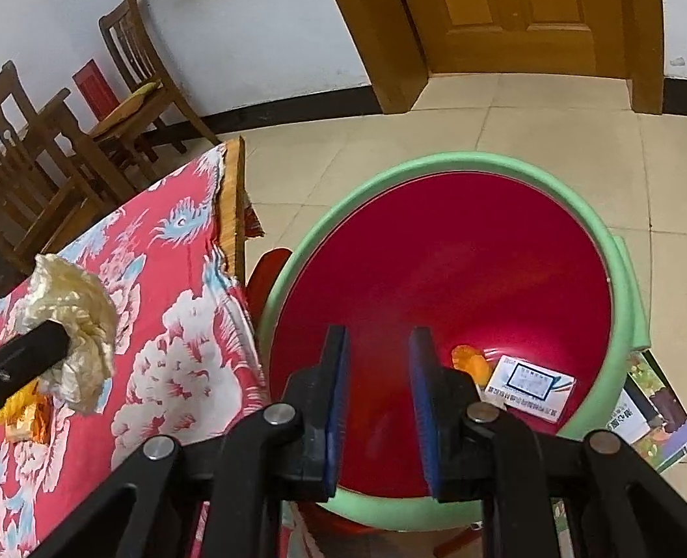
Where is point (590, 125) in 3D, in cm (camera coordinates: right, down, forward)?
(71.4, -43.2, 93.7)

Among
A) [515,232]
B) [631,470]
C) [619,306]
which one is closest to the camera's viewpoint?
[631,470]

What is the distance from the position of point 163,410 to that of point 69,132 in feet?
4.473

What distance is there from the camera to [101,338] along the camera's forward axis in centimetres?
16.6

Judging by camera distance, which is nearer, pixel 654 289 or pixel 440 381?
pixel 440 381

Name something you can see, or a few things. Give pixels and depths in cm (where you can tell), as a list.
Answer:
- printed leaflet [658,409]: 30.6 cm
- orange wrapper [470,359]
- white card [531,382]: 37.6 cm

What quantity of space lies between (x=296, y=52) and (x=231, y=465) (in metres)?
1.547

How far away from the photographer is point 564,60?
1068mm

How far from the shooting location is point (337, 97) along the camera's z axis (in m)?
1.435

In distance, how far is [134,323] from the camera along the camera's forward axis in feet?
0.971

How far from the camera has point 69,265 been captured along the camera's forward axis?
0.153 metres

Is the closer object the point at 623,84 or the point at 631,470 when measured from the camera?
the point at 631,470

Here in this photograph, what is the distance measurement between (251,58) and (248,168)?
468mm

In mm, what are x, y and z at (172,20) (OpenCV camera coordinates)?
(-802, -1117, 1394)

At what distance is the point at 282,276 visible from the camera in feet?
1.004

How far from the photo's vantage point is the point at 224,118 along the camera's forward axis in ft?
6.026

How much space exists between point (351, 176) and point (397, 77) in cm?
40.3

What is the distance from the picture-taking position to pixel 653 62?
0.723m
